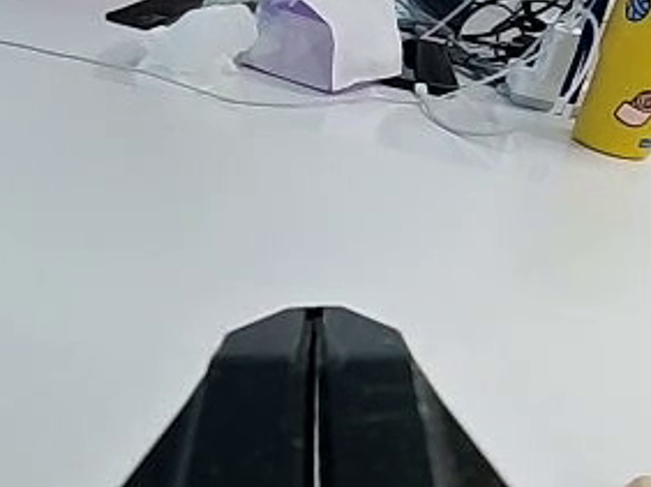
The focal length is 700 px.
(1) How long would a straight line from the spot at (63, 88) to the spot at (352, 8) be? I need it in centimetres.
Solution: 26.2 cm
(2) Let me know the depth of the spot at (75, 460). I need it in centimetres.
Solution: 20.3 cm
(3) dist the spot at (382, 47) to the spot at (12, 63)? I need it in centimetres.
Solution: 31.9 cm
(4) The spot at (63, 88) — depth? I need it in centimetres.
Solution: 49.0 cm
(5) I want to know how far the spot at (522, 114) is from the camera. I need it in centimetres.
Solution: 67.6 cm
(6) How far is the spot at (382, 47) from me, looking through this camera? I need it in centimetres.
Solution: 65.6 cm
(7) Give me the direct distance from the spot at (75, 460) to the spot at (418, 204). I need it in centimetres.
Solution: 27.8 cm
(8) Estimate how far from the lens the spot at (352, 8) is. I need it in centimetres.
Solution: 62.0 cm
